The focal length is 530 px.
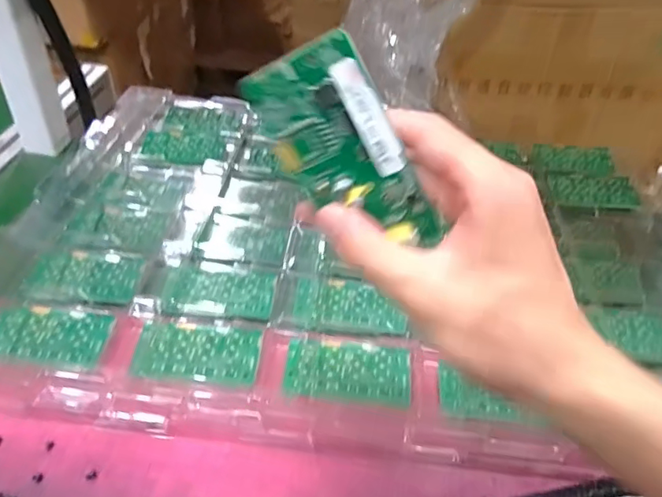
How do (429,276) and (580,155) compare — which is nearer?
(429,276)

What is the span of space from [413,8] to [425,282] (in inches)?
25.63

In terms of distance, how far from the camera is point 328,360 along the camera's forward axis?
41.1cm

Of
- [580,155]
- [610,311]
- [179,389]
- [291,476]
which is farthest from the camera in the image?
[580,155]

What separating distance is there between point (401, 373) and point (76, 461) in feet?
0.754

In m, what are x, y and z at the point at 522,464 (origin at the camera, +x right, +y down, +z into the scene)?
(0.131, 0.147, 0.364)

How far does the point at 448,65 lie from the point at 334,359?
0.615 metres

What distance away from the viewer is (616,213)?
1.927ft

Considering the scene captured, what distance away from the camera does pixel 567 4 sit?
0.817 meters

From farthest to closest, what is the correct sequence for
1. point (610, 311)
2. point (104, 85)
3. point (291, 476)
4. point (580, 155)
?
point (104, 85) > point (580, 155) > point (610, 311) > point (291, 476)

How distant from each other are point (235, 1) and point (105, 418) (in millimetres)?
2144

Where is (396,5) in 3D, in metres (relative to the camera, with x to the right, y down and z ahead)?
(0.095, -0.350, 0.770)

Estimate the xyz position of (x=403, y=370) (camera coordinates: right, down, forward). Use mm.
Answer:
(54, 92, 404)

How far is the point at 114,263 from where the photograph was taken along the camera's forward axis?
1.558 ft

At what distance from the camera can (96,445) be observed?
1.169 feet

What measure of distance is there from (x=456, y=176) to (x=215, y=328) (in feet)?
0.898

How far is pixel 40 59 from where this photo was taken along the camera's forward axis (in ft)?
1.874

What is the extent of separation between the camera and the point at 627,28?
830mm

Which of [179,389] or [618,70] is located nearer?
[179,389]

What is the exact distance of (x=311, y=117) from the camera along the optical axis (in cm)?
21.7

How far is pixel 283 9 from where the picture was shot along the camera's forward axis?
2.369 m

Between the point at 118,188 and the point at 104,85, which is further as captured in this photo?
the point at 104,85

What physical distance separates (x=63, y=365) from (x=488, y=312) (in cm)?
33.0
